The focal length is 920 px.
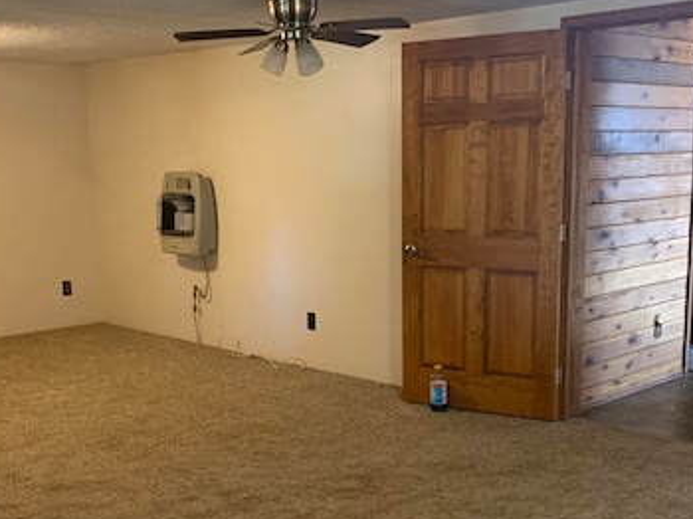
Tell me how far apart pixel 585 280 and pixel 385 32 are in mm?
1793

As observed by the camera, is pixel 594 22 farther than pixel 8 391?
No

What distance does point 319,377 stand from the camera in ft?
18.9

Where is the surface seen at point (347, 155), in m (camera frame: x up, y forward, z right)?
(0.62, 5.62, 0.00)

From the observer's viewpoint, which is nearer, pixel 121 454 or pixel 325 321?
pixel 121 454

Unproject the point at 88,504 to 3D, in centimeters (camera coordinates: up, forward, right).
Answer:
(-101, 371, -107)

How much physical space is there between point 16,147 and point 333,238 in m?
2.93

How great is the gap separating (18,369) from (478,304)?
315 centimetres

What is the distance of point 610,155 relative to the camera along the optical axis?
4.99 meters

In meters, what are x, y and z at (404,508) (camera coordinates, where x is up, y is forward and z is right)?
(-0.99, 3.61, 0.23)

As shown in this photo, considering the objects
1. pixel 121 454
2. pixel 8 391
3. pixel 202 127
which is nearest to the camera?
pixel 121 454

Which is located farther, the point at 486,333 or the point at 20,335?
the point at 20,335

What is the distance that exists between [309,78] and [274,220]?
0.97 meters

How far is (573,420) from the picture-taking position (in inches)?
188

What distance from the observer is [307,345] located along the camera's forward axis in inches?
238

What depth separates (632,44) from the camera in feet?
16.6

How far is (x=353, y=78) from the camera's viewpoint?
5.53 meters

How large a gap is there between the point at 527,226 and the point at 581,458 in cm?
121

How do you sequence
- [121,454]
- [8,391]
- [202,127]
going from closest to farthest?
[121,454]
[8,391]
[202,127]

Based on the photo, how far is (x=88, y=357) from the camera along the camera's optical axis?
21.0 feet

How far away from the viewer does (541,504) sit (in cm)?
364

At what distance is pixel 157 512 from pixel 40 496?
0.57m

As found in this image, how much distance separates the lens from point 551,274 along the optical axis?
15.3 feet
